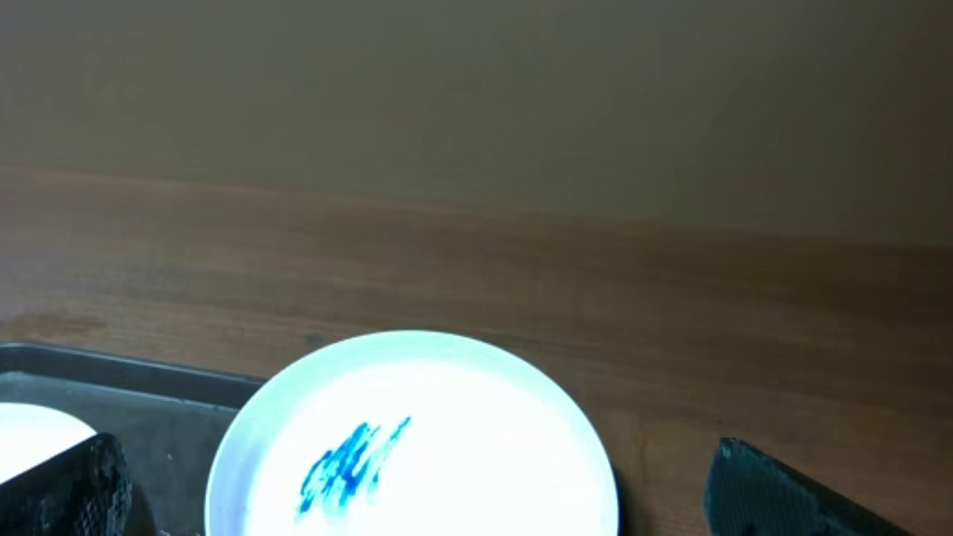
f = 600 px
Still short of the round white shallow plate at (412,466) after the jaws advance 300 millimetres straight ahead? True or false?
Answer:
false
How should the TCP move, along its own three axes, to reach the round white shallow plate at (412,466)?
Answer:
3 millimetres to the left; 156 millimetres down; 157 millimetres forward
